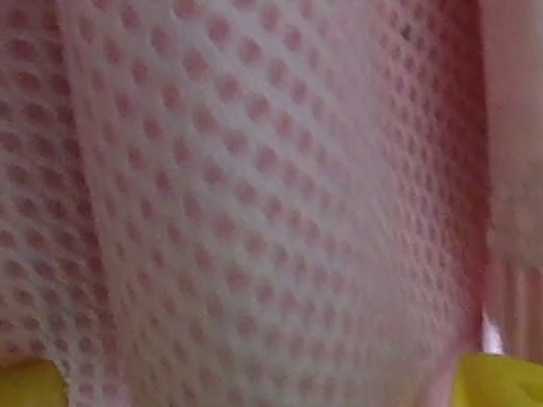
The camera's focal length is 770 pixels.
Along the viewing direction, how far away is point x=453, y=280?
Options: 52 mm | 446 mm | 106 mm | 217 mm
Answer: 106 mm
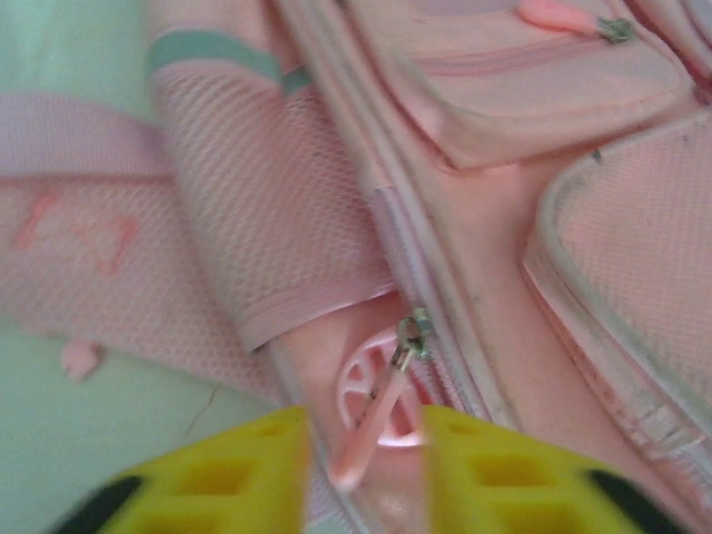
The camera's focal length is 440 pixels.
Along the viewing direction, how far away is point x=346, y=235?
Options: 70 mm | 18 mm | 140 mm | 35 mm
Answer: 140 mm
